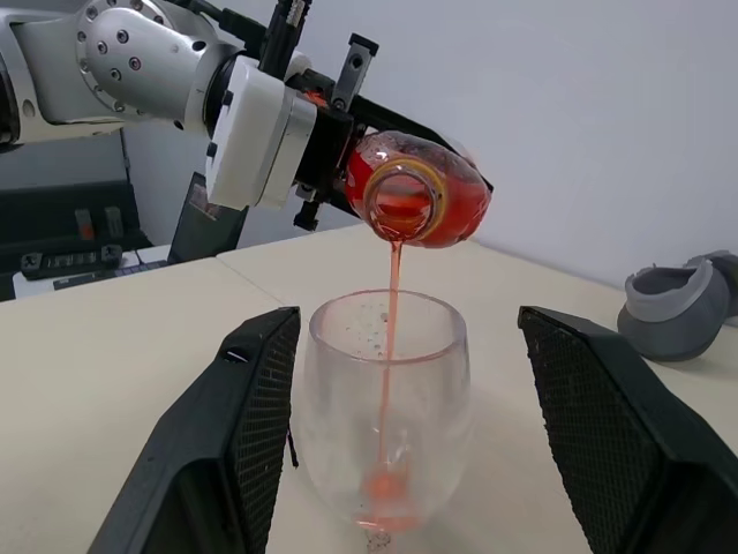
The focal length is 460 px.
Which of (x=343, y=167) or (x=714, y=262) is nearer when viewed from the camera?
(x=343, y=167)

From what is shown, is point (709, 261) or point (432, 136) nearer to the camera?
point (432, 136)

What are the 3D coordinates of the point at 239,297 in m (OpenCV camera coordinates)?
(-0.156, 0.027, 0.575)

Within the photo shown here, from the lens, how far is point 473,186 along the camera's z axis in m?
0.18

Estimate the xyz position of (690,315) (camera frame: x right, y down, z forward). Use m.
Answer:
(0.290, 0.035, 0.399)

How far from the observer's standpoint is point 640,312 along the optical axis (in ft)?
1.40

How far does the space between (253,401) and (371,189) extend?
0.12 m

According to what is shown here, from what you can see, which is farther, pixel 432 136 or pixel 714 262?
pixel 714 262

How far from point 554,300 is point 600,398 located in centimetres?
54.9

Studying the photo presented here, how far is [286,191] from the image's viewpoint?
0.549 ft

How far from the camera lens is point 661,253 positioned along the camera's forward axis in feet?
1.81

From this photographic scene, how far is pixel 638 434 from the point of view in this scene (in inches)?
2.38

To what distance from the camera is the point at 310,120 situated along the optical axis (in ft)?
0.52

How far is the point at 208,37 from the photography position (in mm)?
204

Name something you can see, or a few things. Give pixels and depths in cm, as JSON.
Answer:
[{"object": "drink", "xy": [394, 300], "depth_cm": 21.4}]

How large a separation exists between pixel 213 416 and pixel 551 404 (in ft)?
0.20

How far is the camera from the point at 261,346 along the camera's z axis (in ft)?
0.25

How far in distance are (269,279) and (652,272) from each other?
44.9cm
